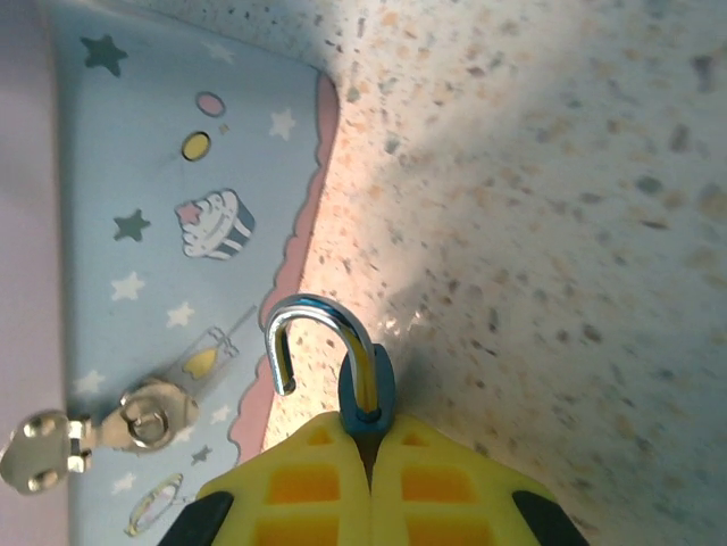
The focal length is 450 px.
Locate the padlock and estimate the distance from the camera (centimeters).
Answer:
(366, 393), 8.4 centimeters

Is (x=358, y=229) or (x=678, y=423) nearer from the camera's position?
(x=678, y=423)

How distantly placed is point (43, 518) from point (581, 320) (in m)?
0.119

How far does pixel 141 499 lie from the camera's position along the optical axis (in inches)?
4.58

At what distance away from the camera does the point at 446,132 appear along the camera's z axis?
0.088 meters

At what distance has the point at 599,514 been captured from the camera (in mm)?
76

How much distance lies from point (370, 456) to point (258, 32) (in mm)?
117

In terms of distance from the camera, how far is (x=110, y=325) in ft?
0.285

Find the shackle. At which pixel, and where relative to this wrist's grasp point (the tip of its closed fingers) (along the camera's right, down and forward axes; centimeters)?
(276, 355), offset (-2.0, -1.8, 0.3)

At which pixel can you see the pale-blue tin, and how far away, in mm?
(170, 171), 83 mm

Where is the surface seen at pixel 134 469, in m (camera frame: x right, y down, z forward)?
(-0.058, 0.048, 0.110)

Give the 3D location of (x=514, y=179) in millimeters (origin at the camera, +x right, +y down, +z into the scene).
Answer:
(27, -18, 79)

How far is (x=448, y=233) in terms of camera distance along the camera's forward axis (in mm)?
91

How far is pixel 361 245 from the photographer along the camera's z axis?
10.8 centimetres

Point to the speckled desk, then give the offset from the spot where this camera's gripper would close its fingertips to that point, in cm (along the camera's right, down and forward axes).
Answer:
[545,228], offset (3.0, -4.3, -1.7)

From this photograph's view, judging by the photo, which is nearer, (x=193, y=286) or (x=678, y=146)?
(x=678, y=146)

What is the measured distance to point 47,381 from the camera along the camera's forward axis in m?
0.082

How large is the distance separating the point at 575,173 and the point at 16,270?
0.092m

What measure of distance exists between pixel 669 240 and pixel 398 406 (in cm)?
6.7

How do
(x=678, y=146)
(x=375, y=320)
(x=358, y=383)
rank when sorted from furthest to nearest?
(x=375, y=320), (x=358, y=383), (x=678, y=146)

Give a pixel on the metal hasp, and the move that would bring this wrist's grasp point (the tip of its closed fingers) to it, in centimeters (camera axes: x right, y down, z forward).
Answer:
(148,415), offset (-5.0, -0.3, 0.7)

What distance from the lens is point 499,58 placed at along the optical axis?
78 millimetres
